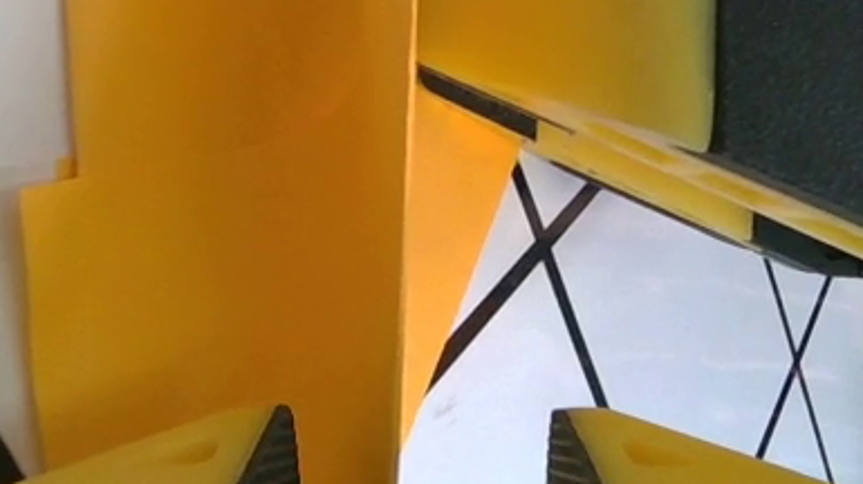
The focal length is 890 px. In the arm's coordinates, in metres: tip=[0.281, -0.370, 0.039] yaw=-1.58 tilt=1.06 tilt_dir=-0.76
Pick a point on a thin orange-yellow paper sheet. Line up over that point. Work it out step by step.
Thin orange-yellow paper sheet: at (263, 229)
Spot straight below the gripper: (347, 438)
Error right in the image ≈ -0.001 m
Error up in the image ≈ 0.025 m
Image right, in the arm's axes = (cos(yaw), sin(yaw)) = (cos(-1.58), sin(-1.58)) = (-0.009, -1.000)
Image up, in the arm's axes = (-sin(yaw), cos(yaw)) = (1.000, -0.009)
Move = error right × image right + error up × image up = -0.001 × (-0.009, -1.000) + 0.025 × (1.000, -0.009) = (0.025, 0.001) m
Goal = tip + move = (0.281, -0.370) + (0.025, 0.001) = (0.306, -0.369) m
Distance to move = √(0.025² + 0.001²) = 0.025 m
Already lined up (within 0.02 m)? 0.025 ≥ 0.02, so no
